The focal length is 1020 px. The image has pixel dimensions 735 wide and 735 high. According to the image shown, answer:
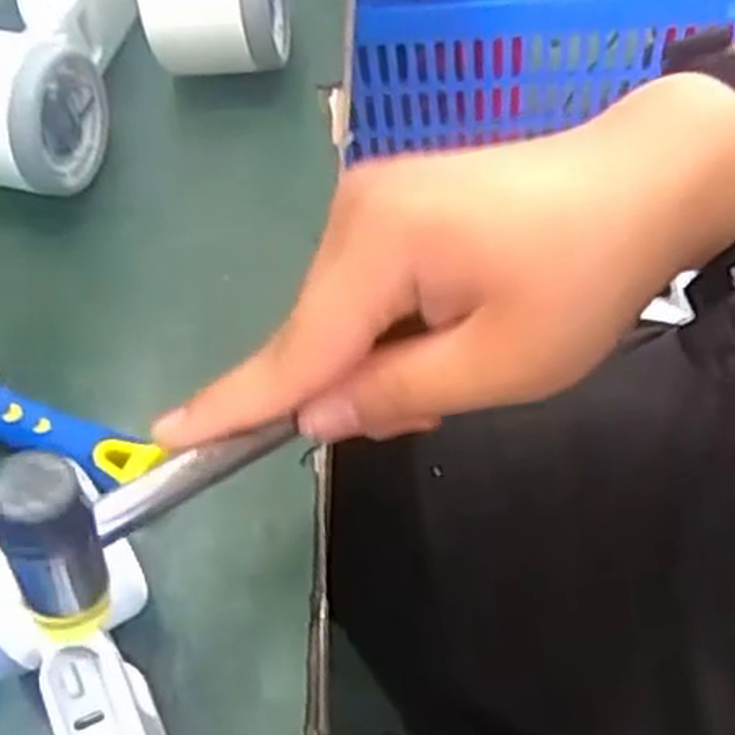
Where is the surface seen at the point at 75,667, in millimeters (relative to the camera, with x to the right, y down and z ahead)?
(-85, 87, 295)

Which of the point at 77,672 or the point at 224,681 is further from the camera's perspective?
the point at 224,681

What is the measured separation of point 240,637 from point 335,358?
11.6 cm

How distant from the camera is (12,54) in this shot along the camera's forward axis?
440mm

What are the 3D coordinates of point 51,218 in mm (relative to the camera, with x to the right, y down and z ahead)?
(-133, -61, 462)

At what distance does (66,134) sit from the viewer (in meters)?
0.455

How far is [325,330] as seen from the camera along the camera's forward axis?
0.294m

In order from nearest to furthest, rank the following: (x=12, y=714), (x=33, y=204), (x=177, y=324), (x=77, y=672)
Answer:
1. (x=77, y=672)
2. (x=12, y=714)
3. (x=177, y=324)
4. (x=33, y=204)

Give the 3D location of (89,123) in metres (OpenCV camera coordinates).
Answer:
(-0.116, -0.100, 0.463)

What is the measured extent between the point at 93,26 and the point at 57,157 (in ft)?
0.229

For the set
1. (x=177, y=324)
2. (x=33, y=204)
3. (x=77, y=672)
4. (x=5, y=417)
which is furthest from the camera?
(x=33, y=204)

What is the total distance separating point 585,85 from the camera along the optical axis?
3.592ft

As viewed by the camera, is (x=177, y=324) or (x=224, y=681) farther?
(x=177, y=324)

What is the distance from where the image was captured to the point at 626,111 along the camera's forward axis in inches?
13.16

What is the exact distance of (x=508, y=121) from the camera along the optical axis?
3.623 ft

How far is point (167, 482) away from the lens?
0.293 m

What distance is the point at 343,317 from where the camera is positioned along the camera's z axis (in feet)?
0.959

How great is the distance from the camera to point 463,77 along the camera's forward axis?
3.466ft

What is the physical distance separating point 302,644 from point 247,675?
2.1 centimetres

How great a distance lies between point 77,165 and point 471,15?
653mm

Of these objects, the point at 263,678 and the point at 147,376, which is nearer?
the point at 263,678

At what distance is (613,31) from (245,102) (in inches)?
25.97

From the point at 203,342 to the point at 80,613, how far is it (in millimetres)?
155
